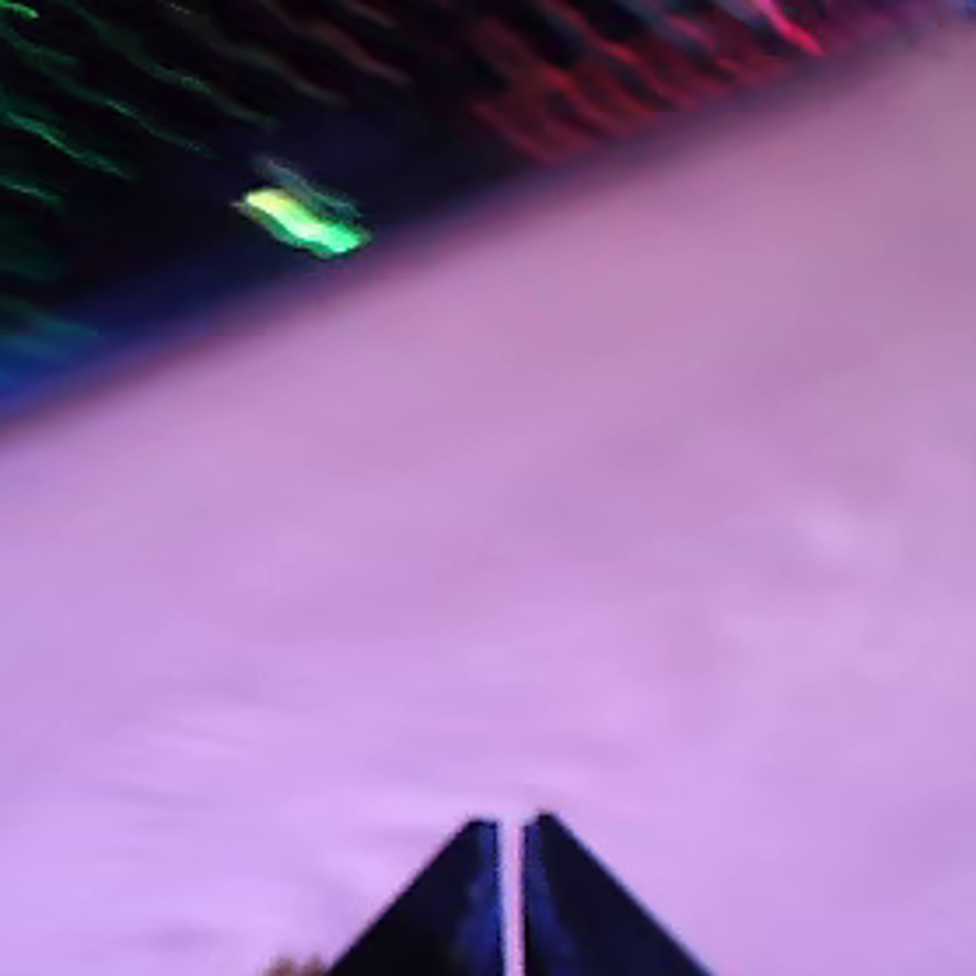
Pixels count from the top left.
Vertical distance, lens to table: 28.7 cm
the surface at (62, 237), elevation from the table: 3.4 cm
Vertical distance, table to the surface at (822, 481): 0.0 cm
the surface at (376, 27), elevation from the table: 3.9 cm
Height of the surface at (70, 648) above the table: 0.0 cm
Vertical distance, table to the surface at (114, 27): 4.3 cm
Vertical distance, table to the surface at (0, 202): 3.7 cm
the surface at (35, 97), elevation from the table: 4.1 cm
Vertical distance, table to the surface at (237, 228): 3.0 cm
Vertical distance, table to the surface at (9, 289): 3.1 cm
